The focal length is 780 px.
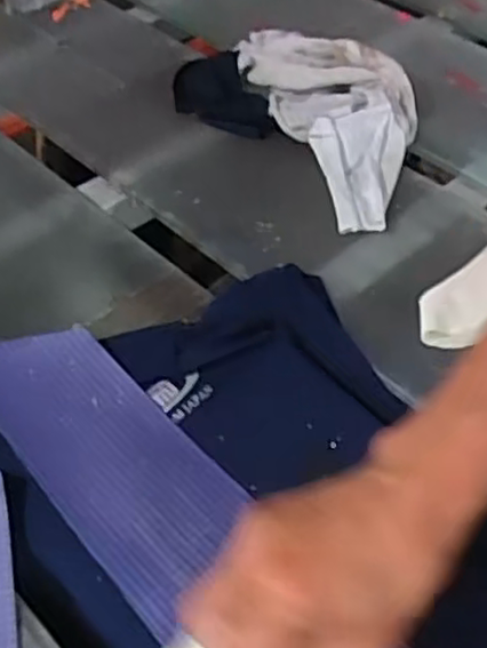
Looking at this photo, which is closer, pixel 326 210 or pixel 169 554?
pixel 169 554

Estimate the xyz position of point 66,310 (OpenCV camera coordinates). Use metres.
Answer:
(-0.122, -0.010, 0.538)

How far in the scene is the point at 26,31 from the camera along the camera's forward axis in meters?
0.819

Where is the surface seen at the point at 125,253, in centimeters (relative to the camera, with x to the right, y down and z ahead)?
(-8.9, -5.3, 58.6)

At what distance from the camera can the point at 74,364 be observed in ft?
1.608

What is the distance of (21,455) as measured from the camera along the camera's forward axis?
1.491 feet

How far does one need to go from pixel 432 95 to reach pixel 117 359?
41.7 centimetres

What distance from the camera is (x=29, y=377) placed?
0.486m

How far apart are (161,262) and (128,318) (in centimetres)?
5.7

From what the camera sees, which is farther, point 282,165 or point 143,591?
point 282,165

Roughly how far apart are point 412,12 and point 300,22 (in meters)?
0.120

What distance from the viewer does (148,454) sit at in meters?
0.458

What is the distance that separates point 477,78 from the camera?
29.58 inches

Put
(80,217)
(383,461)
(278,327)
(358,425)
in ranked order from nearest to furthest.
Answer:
(383,461) → (358,425) → (278,327) → (80,217)

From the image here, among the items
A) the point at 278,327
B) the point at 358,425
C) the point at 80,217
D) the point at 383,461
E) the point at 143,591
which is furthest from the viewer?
the point at 80,217

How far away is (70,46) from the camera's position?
80.3cm

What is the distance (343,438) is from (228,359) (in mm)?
91

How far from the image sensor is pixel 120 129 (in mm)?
680

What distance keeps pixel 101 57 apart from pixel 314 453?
0.508 metres

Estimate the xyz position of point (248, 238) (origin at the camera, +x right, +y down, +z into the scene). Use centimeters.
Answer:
(0.4, -6.5, 59.5)

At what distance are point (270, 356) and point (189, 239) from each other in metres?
0.135

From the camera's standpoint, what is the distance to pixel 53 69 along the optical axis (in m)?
0.752

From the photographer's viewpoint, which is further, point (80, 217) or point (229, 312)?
point (80, 217)
